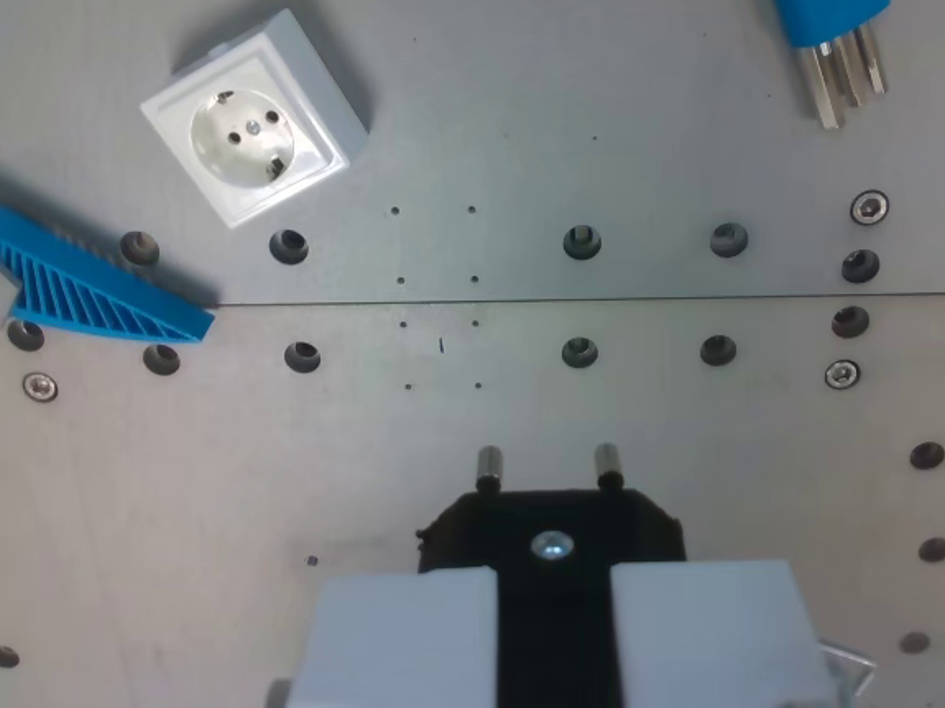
Seen from the wrist camera, is moving the socket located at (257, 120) toward the grey metal plate located at (549, 74) a move to the right or to the left?
Answer: Right
Is the socket narrow enough for a parallel gripper with a 0.031 m stroke?
Answer: No
